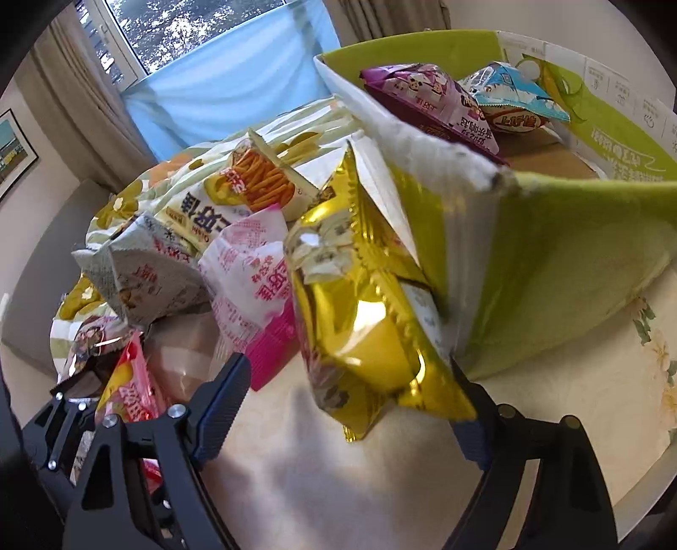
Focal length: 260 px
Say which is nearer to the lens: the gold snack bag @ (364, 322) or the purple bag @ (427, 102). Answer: gold snack bag
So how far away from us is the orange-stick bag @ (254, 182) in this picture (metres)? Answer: 0.182
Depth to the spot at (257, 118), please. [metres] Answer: 1.129
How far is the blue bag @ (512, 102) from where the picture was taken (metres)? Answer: 0.144
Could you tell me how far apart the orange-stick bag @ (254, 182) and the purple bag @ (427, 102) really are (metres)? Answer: 0.146
